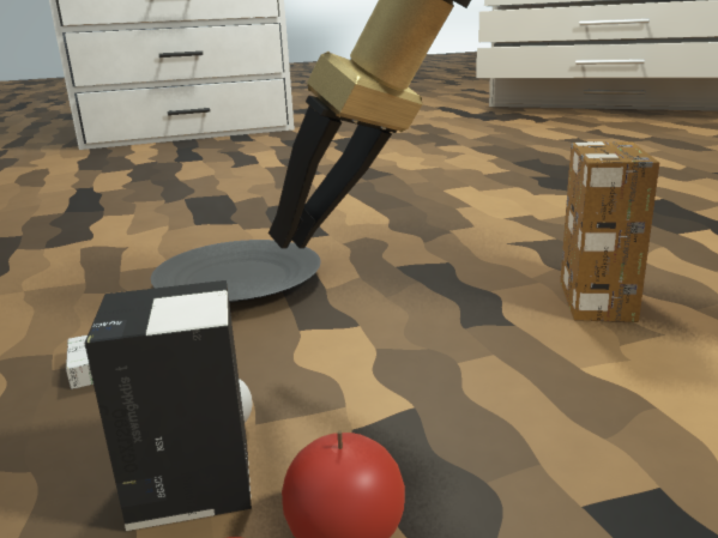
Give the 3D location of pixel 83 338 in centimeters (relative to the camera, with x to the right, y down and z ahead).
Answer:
(-24.8, 6.2, 57.1)

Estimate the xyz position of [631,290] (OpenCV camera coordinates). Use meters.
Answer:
(0.252, 0.020, 0.589)

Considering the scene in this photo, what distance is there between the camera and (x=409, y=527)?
0.37 meters

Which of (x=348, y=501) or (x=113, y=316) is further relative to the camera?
(x=113, y=316)

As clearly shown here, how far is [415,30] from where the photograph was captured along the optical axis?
0.44 metres

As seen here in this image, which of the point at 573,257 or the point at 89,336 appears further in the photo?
the point at 573,257

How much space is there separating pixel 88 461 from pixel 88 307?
0.28 m

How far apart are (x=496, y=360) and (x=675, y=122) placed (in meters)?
1.34

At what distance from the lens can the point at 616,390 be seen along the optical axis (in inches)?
19.49

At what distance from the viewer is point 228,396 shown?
35.9cm

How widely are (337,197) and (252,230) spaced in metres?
0.41

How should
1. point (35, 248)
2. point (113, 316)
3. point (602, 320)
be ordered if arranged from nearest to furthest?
point (113, 316) < point (602, 320) < point (35, 248)

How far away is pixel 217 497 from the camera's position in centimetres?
38.1

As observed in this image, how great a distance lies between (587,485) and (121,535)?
284 millimetres

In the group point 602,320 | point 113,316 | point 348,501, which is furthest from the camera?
point 602,320

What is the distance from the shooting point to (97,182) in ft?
4.10

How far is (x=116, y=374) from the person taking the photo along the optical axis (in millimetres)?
340

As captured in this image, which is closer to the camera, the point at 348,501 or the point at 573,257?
the point at 348,501

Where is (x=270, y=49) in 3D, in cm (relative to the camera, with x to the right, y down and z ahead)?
(-23.2, -57.4, 166.2)

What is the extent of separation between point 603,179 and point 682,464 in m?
0.25

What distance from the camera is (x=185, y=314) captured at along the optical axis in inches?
14.03

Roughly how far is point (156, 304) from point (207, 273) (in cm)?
38.7

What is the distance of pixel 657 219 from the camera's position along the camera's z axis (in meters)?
0.89
